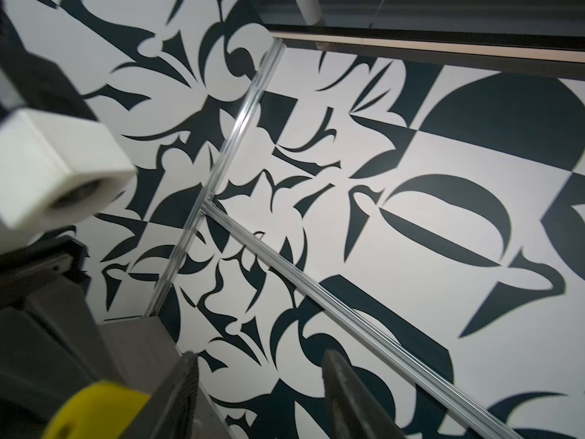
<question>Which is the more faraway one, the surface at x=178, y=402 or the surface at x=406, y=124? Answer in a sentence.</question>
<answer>That would be the surface at x=406, y=124.</answer>
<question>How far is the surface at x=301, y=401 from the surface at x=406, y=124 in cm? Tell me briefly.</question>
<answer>Around 63.4 centimeters.</answer>
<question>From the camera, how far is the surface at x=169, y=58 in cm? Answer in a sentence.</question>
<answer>Its depth is about 56.2 centimeters.</answer>
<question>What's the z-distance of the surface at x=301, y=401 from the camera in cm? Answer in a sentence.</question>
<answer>The surface at x=301, y=401 sits about 57.2 centimeters away.</answer>
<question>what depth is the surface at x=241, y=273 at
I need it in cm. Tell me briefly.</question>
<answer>Around 70.7 centimeters.</answer>
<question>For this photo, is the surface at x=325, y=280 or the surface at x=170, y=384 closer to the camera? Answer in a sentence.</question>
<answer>The surface at x=170, y=384 is closest.</answer>
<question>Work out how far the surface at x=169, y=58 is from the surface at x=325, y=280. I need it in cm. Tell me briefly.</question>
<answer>Approximately 62.4 centimeters.</answer>
